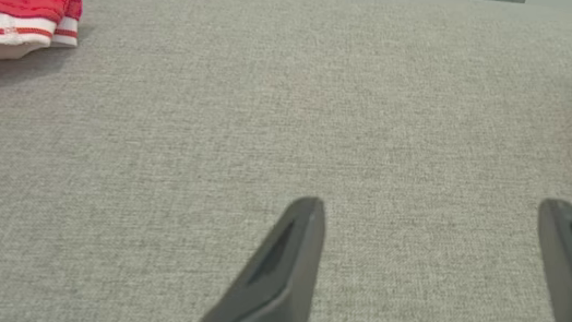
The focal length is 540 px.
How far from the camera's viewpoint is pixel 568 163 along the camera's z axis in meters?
0.224

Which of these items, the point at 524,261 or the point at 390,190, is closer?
the point at 524,261

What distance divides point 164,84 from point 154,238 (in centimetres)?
10.1

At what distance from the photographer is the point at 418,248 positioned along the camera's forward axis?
7.57 inches

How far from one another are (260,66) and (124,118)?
2.88 inches

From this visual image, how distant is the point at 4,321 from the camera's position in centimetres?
18.3

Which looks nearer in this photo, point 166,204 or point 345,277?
point 345,277

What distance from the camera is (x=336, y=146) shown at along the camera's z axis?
238mm

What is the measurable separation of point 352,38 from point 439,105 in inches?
3.25

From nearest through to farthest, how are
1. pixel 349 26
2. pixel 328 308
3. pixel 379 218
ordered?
1. pixel 328 308
2. pixel 379 218
3. pixel 349 26

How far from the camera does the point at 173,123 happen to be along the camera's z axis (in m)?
0.254

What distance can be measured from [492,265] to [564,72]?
6.42 inches

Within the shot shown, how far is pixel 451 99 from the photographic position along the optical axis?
10.42 inches

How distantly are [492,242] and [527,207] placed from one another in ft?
0.087

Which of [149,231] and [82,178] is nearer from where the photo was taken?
[149,231]

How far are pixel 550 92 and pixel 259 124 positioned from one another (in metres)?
0.157

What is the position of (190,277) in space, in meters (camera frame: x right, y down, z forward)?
(-0.031, 0.040, 0.191)

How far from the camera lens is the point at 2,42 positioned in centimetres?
27.2

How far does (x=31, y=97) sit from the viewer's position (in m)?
0.276

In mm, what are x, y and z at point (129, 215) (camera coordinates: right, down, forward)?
(-56, 20, 214)

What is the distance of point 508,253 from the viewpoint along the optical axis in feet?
0.616

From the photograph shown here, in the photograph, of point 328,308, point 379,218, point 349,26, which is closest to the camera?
point 328,308

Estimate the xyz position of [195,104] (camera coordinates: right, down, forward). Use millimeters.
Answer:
(-40, -26, 266)
